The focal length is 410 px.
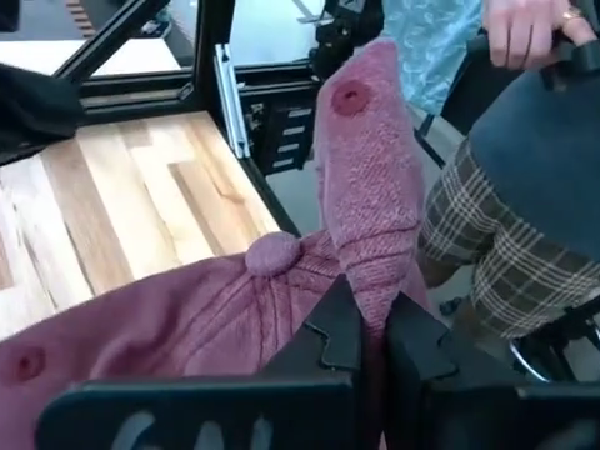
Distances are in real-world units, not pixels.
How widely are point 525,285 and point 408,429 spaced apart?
74.0 cm

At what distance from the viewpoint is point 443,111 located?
2.332 meters

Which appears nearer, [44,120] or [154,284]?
[154,284]

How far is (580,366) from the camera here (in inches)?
55.26

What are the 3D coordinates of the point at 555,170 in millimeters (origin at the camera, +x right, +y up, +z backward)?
(387, 83, -578)

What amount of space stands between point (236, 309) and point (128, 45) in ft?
2.232

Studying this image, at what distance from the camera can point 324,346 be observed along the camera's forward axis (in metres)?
0.068

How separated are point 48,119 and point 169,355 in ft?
0.396

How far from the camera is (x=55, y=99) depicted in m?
0.182

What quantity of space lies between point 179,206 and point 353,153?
0.459m

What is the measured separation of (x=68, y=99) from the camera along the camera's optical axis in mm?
190

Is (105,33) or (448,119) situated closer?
(105,33)

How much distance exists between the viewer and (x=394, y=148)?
88mm

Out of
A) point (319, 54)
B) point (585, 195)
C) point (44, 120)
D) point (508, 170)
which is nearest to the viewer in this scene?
point (44, 120)

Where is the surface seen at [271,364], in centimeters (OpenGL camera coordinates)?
(-0.4, -2.1, -6.3)

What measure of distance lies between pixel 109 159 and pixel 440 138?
221.1 cm

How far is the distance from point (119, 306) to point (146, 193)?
423 millimetres

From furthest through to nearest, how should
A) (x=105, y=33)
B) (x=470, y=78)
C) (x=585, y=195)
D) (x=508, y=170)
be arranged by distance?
1. (x=470, y=78)
2. (x=508, y=170)
3. (x=585, y=195)
4. (x=105, y=33)

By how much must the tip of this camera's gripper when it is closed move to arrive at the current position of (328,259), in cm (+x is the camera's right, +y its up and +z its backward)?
(-1.2, 1.0, -1.3)

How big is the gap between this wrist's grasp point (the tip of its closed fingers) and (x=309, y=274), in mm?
23

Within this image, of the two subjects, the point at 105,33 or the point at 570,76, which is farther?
the point at 105,33

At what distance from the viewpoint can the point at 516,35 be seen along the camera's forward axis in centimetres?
38.6

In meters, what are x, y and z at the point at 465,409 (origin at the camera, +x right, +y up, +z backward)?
(0.019, -0.021, -0.044)

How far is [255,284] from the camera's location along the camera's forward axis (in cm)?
12.3

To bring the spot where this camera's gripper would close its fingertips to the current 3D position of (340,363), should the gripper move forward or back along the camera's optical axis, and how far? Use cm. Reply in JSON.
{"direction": "back", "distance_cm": 4.6}

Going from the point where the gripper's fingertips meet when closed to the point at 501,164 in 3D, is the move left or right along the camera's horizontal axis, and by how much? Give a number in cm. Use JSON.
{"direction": "right", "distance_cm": 31.4}

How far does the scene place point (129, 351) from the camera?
12.1cm
